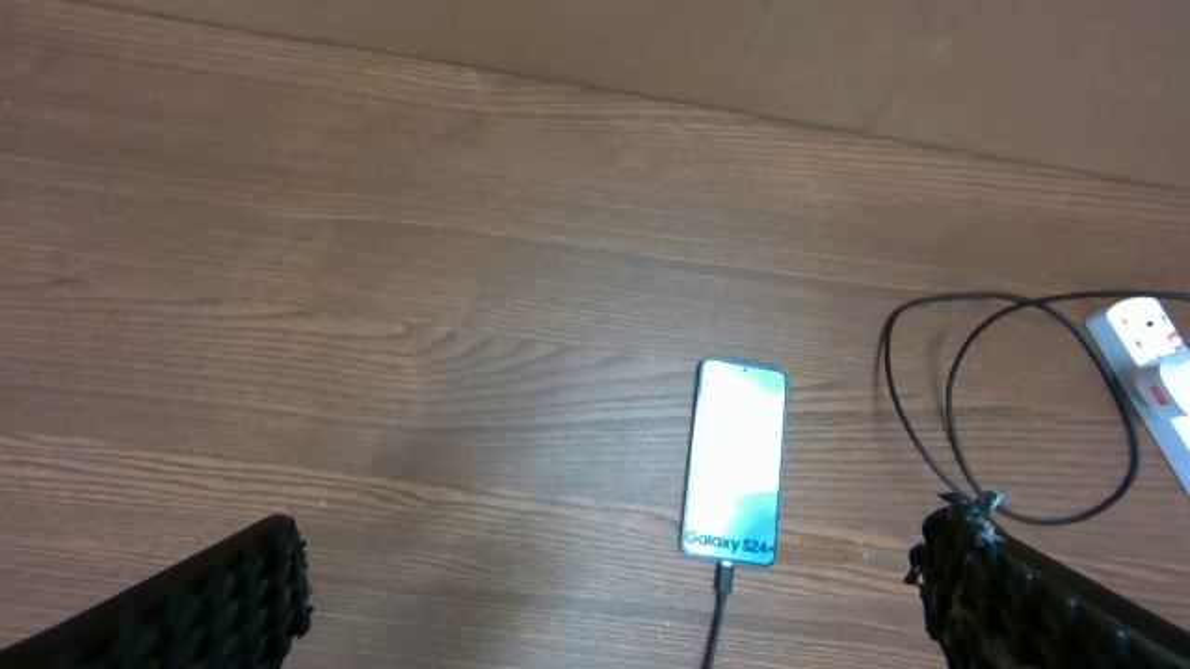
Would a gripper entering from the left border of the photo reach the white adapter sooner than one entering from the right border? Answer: No
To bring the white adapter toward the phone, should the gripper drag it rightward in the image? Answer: No
